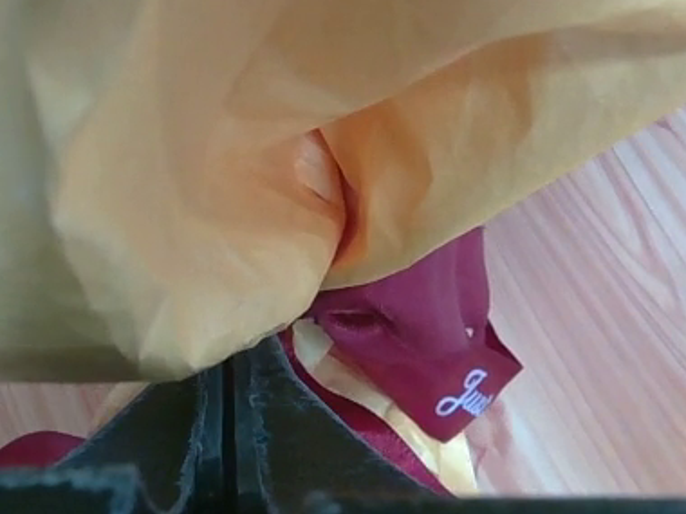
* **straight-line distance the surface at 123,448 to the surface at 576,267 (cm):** 28.6
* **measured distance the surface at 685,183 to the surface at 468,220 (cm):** 32.2
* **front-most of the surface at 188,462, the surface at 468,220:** surface at 188,462
